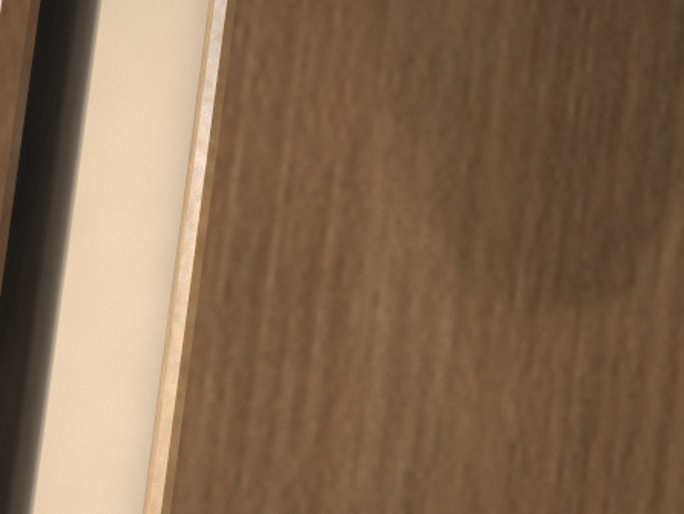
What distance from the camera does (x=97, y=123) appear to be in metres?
0.40

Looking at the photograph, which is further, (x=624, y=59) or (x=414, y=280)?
(x=624, y=59)

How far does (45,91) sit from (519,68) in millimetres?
203

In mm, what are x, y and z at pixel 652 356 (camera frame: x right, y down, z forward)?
(94, 31, 427)

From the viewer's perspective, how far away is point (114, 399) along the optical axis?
15.4 inches

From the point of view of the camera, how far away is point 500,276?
0.41 meters

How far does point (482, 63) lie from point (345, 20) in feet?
0.14

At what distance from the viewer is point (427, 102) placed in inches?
16.1

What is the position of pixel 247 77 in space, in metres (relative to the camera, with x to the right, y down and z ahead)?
(-0.03, -0.05, 0.39)

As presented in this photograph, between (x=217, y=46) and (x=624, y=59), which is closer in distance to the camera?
(x=217, y=46)

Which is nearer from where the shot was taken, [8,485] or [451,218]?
[451,218]

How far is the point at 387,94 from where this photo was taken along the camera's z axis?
41 cm

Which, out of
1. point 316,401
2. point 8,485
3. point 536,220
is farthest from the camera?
point 8,485

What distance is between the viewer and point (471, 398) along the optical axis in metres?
0.41

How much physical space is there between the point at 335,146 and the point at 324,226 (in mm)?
23

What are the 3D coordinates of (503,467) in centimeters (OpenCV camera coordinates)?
(5, 6, 41)

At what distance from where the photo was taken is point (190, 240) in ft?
1.26

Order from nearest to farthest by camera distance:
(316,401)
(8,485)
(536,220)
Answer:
(316,401), (536,220), (8,485)

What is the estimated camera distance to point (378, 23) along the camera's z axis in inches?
16.0

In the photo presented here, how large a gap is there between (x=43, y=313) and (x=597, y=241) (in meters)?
0.17

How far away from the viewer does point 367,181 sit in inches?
15.8

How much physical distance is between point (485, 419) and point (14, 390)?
18cm

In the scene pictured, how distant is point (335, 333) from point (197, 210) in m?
0.05
